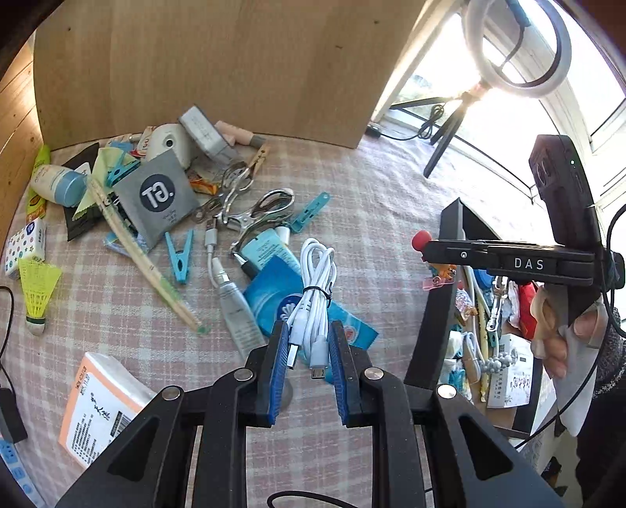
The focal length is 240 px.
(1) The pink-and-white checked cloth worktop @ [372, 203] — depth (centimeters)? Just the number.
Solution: 28.8
